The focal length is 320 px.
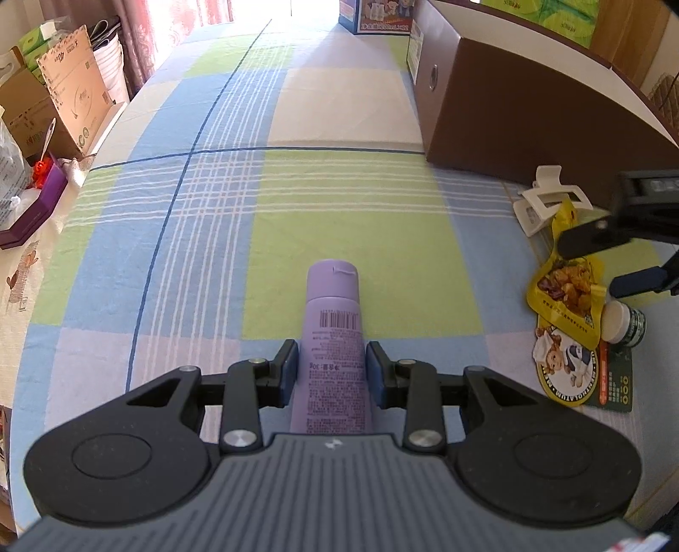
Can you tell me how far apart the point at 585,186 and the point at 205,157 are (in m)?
0.374

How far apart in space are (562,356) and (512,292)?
0.062 m

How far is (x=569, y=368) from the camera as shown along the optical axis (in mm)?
168

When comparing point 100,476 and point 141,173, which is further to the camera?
point 141,173

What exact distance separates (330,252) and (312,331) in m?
0.079

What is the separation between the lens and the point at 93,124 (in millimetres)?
814

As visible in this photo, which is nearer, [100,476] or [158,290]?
[100,476]

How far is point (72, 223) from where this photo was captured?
22.0cm

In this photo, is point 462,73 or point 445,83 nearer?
point 462,73

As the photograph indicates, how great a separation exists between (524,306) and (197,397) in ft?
0.687

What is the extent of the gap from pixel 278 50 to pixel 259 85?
12.1 centimetres

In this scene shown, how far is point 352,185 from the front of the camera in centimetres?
24.7

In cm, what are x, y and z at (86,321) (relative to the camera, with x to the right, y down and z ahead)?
(-17.8, 3.6, 17.5)

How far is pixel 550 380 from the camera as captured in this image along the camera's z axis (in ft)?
0.544

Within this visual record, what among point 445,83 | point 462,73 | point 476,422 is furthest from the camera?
point 445,83

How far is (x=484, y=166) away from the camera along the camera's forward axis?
250mm

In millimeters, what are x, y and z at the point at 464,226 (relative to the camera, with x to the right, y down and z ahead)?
(101, -35, 231)

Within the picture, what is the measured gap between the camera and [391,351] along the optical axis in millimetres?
179

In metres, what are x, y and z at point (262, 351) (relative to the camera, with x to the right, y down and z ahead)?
(-0.041, 0.046, 0.175)

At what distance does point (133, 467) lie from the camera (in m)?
0.044

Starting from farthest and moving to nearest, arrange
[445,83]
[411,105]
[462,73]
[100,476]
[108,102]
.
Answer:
1. [108,102]
2. [411,105]
3. [445,83]
4. [462,73]
5. [100,476]

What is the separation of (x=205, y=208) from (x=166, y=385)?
0.176m

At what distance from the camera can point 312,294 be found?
0.158 m
